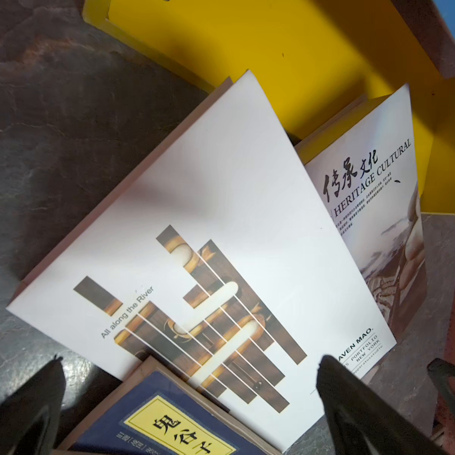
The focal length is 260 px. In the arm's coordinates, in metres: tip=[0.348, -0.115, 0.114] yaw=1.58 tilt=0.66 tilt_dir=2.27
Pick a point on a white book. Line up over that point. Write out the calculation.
White book: at (205, 272)
Spot straight below the gripper: (131, 306)
Gap right in the image: about 0.044 m
Gap up in the image: about 0.018 m
Image right, in the arm's axes = (cos(yaw), sin(yaw)) = (cos(1.58), sin(1.58)) = (-0.009, 1.000)
Image up, in the arm's axes = (-sin(yaw), cos(yaw)) = (-1.000, -0.009)
Move = gap right * image right + gap up * image up = 0.044 * (-0.009, 1.000) + 0.018 * (-1.000, -0.009) = (-0.018, 0.044) m
New position = tip + move = (0.348, -0.115) + (-0.018, 0.044) = (0.330, -0.071) m
Distance to move = sqrt((-0.018)^2 + 0.044^2) = 0.048 m
Already lined up (within 0.02 m)? 0.048 >= 0.02, so no
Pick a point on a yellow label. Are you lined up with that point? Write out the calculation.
Yellow label: at (160, 421)
Spot straight below the gripper: (131, 306)
Gap right in the image: about 0.022 m
Gap up in the image: about -0.087 m
Image right, in the arm's axes = (cos(yaw), sin(yaw)) = (cos(1.58), sin(1.58)) = (-0.009, 1.000)
Image up, in the arm's axes = (-sin(yaw), cos(yaw)) = (-1.000, -0.009)
Move = gap right * image right + gap up * image up = 0.022 * (-0.009, 1.000) + (-0.087) * (-1.000, -0.009) = (0.087, 0.023) m
New position = tip + move = (0.348, -0.115) + (0.087, 0.023) = (0.435, -0.092) m
Distance to move = sqrt(0.087^2 + 0.023^2) = 0.090 m
Lined up (within 0.02 m)? 0.090 >= 0.02, so no
